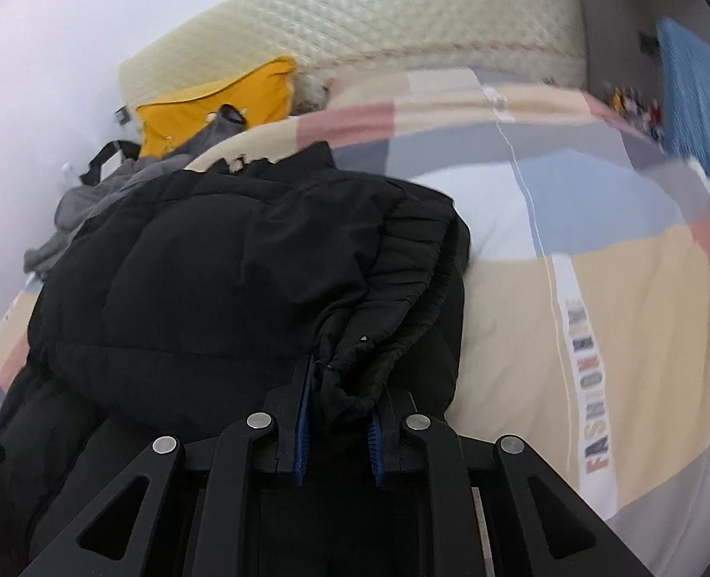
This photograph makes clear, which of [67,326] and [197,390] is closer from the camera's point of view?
[197,390]

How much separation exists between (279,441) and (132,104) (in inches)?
55.85

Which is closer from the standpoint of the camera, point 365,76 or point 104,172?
point 365,76

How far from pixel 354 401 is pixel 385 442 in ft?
0.052

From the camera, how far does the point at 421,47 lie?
26.84 inches

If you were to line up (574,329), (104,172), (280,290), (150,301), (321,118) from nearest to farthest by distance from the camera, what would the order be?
(280,290) < (150,301) < (574,329) < (321,118) < (104,172)

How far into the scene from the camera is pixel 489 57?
0.658 meters

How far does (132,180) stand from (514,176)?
0.663 meters

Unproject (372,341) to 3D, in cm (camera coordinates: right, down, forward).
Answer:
(0.6, 1.6, 9.6)

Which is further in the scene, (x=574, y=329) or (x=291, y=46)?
(x=291, y=46)

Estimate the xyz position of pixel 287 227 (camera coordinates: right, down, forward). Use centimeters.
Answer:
(-2.9, -2.6, 12.9)

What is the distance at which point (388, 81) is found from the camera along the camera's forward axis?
612 mm

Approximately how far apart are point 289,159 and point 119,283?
0.275 meters

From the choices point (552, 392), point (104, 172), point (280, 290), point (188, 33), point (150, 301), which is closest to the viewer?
point (280, 290)

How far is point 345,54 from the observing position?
0.728 meters

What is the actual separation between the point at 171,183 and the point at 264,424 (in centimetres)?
19.4

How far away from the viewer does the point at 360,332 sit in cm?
9.9

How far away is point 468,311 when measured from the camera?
230mm

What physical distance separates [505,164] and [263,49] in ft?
2.791

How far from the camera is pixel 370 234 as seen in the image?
0.393 ft

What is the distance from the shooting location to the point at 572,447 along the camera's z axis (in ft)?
0.448

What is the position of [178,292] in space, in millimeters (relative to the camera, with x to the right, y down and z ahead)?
(-84, 2, 132)

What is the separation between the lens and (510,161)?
342 mm
